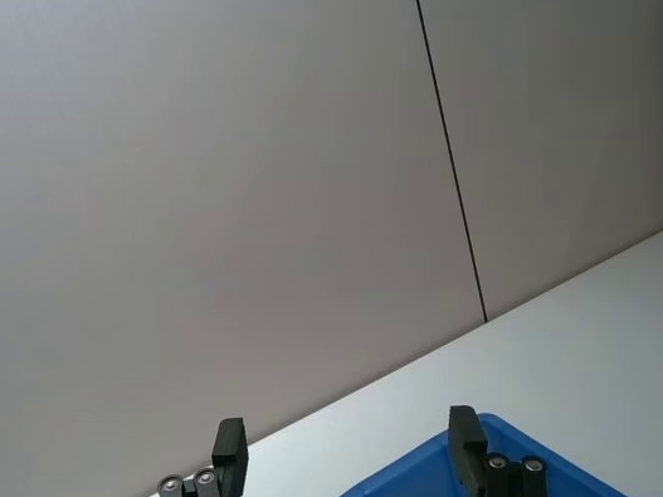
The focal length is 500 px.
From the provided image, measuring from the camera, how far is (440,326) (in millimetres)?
669

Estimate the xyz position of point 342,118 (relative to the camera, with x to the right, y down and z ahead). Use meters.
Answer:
(0.013, -0.147, 0.568)

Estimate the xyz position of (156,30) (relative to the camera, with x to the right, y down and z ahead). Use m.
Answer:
(-0.169, -0.210, 0.479)

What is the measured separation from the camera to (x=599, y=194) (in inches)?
29.29

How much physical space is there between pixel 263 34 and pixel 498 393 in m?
0.46

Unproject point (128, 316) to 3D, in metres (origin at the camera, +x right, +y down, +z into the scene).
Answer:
(-0.209, 0.070, 0.505)

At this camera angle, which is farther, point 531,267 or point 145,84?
point 531,267

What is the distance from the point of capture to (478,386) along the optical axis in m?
0.56

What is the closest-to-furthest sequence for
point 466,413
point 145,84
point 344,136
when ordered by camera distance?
point 466,413 < point 145,84 < point 344,136

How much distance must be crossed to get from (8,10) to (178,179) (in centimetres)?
20.2

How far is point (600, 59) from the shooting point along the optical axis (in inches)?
27.64

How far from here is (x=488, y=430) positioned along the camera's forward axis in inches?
15.83

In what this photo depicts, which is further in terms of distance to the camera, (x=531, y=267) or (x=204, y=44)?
(x=531, y=267)

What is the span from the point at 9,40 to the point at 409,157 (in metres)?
0.42

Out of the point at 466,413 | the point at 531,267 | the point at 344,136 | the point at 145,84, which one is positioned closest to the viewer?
the point at 466,413

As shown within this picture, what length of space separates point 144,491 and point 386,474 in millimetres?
315

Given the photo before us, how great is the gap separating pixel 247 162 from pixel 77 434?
33.5cm

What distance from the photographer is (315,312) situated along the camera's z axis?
59.0cm

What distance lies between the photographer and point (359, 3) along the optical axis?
1.822ft

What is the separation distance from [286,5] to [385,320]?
38.1cm

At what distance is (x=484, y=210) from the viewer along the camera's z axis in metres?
0.67

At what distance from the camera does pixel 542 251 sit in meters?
0.72

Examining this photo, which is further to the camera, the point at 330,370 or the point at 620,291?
the point at 620,291
